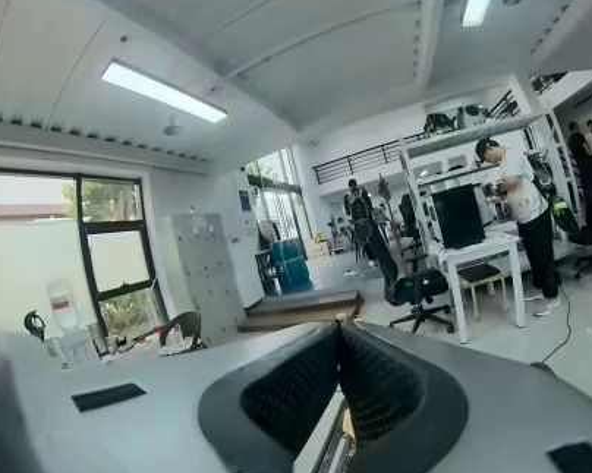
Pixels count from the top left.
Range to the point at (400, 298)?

1.67 m.

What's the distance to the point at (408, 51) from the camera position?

1.58 m.

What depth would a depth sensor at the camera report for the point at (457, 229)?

1.32 m.

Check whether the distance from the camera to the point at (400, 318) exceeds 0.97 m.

Yep.

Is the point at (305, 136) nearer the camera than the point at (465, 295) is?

Nope.

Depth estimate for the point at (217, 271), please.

2.89 m.

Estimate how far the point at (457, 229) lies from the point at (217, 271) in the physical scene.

2.73 m.

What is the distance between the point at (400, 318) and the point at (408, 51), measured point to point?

2.65 m.

